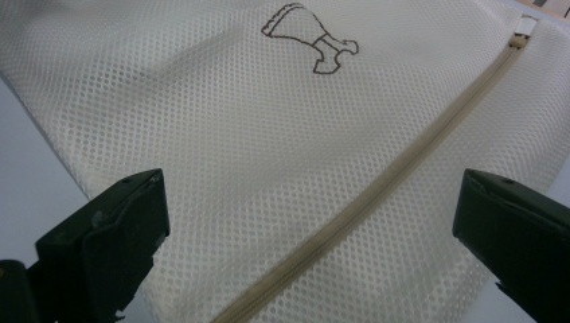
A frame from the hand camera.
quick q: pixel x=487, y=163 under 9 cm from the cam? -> nope
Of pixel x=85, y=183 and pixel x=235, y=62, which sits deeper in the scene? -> pixel x=235, y=62
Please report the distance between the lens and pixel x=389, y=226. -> about 16.3 cm
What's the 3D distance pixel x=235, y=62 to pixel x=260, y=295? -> about 15.9 cm
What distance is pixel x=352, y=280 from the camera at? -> about 14.7 cm
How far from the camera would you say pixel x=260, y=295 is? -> about 14.0 cm
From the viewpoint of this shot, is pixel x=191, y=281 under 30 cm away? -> yep
